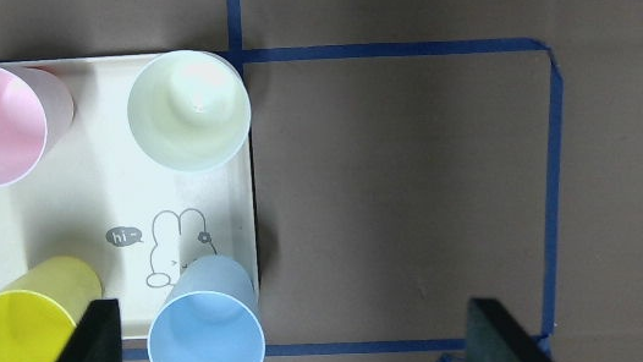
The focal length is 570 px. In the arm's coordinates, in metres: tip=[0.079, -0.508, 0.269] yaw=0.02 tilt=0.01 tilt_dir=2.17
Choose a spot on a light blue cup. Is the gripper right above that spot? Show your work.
Light blue cup: pixel (207, 341)
Where the gripper would land: (275, 143)
Offset right in the image ≈ -0.054 m
Offset up in the image ≈ -0.145 m
Image right, in the arm's axes = (cos(yaw), sin(yaw)) = (cos(0.02), sin(0.02)) = (1.000, 0.020)
Image up, in the arm's axes = (-sin(yaw), cos(yaw)) = (-0.020, 1.000)
Move = offset right × image right + offset up × image up = -0.054 × (1.000, 0.020) + (-0.145) × (-0.020, 1.000) = (-0.051, -0.146) m
Goal = tip + move = (0.079, -0.508) + (-0.051, -0.146) = (0.028, -0.654) m
Distance to move = √((-0.051)² + (-0.146)²) = 0.155 m
Lined up (within 0.02 m)? 0.155 ≥ 0.02, so no
